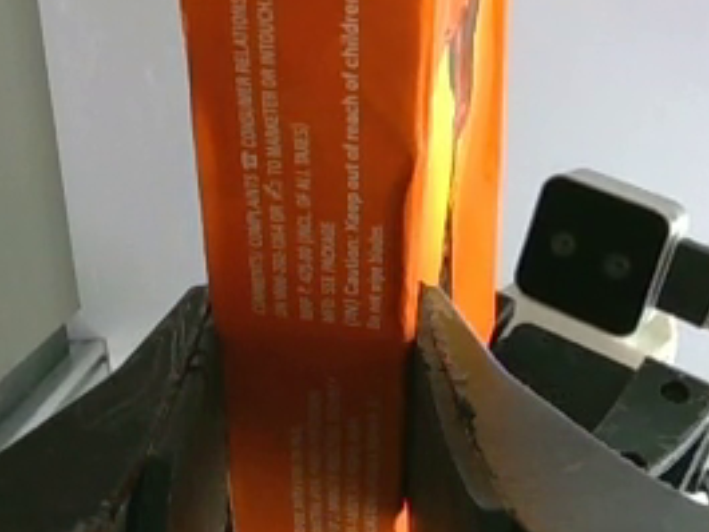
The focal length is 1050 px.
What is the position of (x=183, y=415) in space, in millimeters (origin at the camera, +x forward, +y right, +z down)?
(98, -16, 14)

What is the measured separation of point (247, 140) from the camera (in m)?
0.106

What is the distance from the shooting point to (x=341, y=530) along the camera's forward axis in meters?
0.142

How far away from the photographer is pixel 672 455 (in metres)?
0.265

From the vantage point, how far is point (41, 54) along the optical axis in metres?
0.799

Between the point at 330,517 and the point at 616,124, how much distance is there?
2.463ft

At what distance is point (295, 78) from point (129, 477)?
0.041 metres

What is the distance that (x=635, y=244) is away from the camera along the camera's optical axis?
1.042 feet

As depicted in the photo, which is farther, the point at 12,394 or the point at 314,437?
the point at 12,394

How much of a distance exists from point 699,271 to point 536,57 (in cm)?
54.5

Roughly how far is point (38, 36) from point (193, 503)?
762 mm

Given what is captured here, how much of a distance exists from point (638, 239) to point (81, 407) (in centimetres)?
24.6

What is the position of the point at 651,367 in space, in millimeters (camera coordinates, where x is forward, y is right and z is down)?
(289, 80, 27)

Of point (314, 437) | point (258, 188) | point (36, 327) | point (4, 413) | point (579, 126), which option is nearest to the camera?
point (258, 188)

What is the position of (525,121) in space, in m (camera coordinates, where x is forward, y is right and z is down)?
(0.844, 0.137, -0.117)

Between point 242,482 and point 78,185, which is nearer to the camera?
point 242,482

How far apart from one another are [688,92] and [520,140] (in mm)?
139

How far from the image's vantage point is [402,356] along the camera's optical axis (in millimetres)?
122

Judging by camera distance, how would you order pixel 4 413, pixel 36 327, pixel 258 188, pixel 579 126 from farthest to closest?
pixel 579 126 > pixel 36 327 > pixel 4 413 > pixel 258 188

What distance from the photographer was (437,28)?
101 mm

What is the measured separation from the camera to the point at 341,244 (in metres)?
0.112

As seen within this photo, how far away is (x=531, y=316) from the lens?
32.8 centimetres
